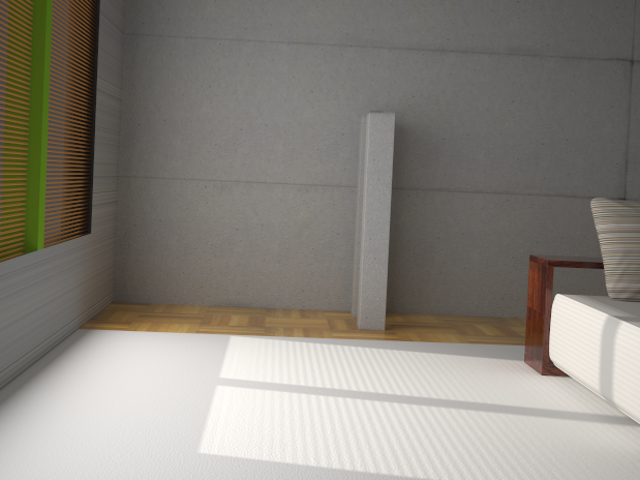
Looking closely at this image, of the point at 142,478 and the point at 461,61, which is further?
the point at 461,61

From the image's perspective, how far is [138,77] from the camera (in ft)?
25.6

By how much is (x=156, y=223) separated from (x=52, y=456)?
4.35 m

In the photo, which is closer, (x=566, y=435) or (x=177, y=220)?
(x=566, y=435)

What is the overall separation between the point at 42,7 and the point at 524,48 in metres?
4.37

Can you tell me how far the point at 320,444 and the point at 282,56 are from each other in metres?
4.56

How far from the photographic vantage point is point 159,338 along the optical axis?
633 centimetres

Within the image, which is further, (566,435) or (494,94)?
(494,94)

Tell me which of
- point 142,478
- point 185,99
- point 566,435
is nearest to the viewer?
point 142,478

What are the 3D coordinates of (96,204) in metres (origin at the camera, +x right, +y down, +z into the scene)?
(-1.70, -0.27, 6.97)

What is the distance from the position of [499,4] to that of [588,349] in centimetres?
397

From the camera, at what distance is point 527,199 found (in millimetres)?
8044

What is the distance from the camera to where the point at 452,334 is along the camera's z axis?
7.06m

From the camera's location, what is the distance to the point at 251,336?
6.57 meters

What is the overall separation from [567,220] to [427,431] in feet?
14.0

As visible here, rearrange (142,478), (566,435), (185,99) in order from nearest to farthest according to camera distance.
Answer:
(142,478), (566,435), (185,99)

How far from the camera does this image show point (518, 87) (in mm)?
7969

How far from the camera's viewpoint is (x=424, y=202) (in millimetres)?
8003

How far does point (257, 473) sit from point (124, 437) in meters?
0.73

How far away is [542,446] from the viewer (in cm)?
416

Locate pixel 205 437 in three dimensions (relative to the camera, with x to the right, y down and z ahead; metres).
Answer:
(-0.51, 0.87, 4.06)

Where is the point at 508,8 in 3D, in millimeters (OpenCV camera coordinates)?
(1644, -2019, 7911)

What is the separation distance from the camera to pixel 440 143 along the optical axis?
7.97m
